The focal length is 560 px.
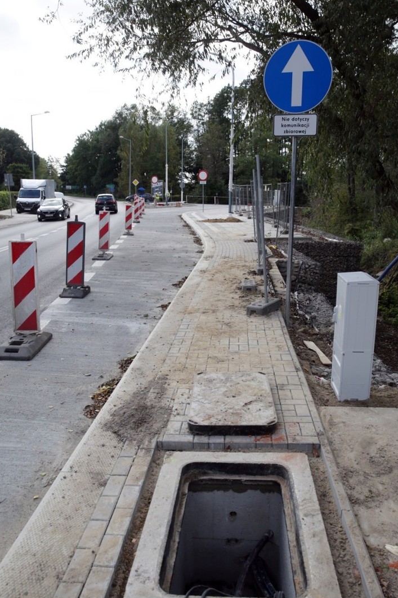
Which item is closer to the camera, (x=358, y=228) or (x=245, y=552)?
(x=245, y=552)

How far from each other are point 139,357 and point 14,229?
24.4 metres

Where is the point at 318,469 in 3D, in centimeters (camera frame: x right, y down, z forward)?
(85, 120, 386)

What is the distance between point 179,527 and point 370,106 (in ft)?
24.5

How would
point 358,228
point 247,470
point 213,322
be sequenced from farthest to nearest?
point 358,228, point 213,322, point 247,470

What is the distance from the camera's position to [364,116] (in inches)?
352

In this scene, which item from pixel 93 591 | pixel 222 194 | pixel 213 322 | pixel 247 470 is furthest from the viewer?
pixel 222 194

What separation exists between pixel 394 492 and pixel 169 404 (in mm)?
2090

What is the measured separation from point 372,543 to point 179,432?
1.74 metres

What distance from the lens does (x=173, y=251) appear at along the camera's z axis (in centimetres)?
1797

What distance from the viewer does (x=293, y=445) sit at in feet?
13.4

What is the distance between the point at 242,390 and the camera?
16.3 ft

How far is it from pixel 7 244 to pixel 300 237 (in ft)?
34.7

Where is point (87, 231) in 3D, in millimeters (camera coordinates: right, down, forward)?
(-5115, -3065, 25747)

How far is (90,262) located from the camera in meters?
14.8

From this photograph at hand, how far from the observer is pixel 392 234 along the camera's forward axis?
62.8 ft

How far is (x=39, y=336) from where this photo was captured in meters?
7.46

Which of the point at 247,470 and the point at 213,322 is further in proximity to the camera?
the point at 213,322

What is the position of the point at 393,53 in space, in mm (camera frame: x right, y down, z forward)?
(3068, -3861, 8891)

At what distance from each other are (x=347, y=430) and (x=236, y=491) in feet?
3.87

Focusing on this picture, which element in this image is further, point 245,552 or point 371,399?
point 371,399

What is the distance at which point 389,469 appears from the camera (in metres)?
3.81

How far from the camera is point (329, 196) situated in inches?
409
